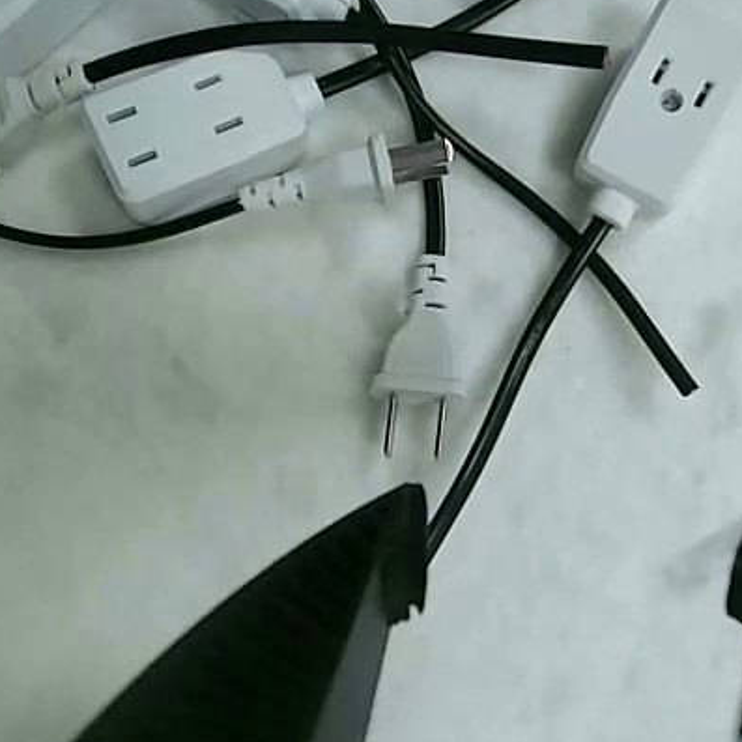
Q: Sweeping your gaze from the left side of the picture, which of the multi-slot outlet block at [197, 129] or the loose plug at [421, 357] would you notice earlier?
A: the multi-slot outlet block
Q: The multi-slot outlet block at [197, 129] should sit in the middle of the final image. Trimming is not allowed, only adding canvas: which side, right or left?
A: left
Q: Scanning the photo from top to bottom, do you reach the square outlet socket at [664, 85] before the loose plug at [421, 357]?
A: yes
